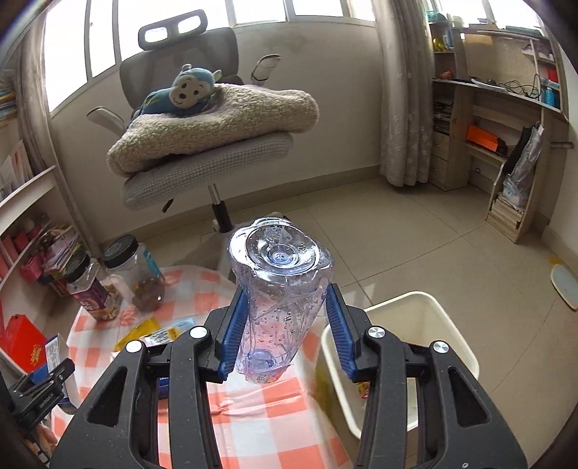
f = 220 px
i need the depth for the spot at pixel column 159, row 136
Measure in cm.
Roughly 39.3 cm.
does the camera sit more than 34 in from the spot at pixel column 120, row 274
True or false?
False.
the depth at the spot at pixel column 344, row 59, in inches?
Roughly 37.9 in.
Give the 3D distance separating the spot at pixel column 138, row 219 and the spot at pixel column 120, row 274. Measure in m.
Roughly 1.035 m.
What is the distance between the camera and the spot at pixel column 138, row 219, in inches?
Roughly 46.2 in.
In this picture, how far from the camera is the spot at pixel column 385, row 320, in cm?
Roughly 37.0 cm.
